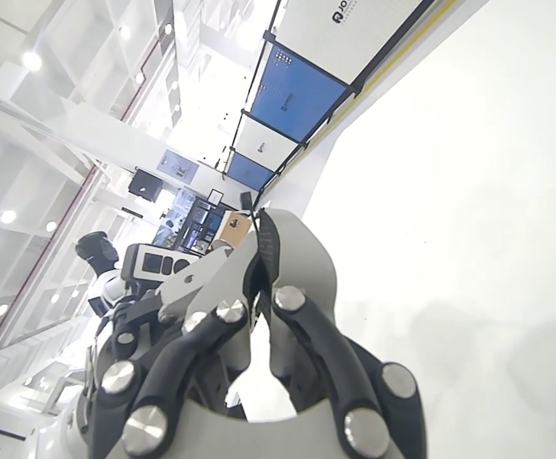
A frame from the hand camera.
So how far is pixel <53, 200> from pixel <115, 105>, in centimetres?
My estimate is 268.5cm.
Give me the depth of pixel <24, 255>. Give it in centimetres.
The camera is 629.7cm from pixel <24, 255>.
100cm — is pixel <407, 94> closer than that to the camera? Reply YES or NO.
YES
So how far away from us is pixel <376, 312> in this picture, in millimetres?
Close to 277mm.
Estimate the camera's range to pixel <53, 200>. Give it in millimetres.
6517mm or so.
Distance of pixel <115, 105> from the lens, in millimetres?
Approximately 6665mm.
